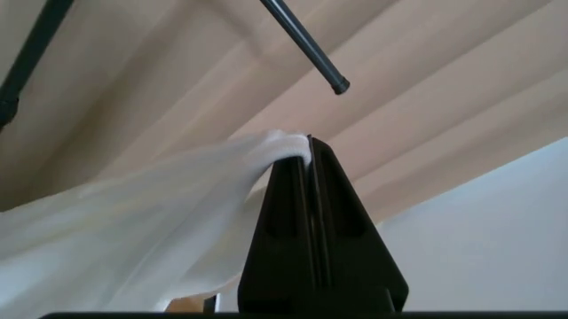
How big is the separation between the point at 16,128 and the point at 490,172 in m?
1.270

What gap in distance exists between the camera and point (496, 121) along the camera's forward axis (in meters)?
0.748

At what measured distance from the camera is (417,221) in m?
0.909

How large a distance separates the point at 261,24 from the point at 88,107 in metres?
0.481

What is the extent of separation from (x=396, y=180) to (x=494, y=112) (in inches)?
12.26

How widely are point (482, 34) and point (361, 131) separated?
31.5 cm

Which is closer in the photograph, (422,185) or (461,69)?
(461,69)

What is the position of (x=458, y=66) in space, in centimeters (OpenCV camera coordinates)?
(38.5, -20.0, 62.1)

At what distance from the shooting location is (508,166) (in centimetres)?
82.8

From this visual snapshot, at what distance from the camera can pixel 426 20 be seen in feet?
1.773

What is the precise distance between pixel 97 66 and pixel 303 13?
447mm

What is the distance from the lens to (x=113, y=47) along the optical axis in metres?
0.578

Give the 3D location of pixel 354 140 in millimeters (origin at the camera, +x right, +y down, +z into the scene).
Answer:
(189, -47, 749)

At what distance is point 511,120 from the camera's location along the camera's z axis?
74.7 cm

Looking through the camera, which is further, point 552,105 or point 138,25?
point 552,105

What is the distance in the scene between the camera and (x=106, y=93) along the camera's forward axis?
65.9cm

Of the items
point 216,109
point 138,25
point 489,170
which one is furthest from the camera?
point 489,170

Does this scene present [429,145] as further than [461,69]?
Yes

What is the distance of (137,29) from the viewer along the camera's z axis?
56.0 cm

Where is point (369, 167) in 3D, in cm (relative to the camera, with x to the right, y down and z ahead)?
(25.6, 2.8, 83.8)

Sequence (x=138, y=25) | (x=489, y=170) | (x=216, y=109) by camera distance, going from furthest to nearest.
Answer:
1. (x=489, y=170)
2. (x=216, y=109)
3. (x=138, y=25)

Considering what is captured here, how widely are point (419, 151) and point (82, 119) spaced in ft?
2.935

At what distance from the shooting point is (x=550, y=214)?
71.1cm
